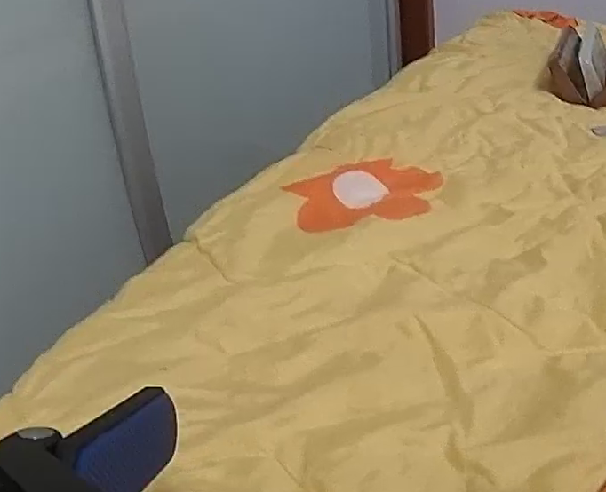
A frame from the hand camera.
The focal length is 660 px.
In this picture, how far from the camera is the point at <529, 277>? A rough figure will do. Roughly 32 centimetres
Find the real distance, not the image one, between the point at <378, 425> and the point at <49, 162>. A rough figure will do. Roughly 47 centimetres
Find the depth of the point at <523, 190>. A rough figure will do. Roughly 40 centimetres
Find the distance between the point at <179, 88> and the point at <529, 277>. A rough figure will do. Roughly 54 centimetres
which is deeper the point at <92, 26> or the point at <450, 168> The point at <92, 26>
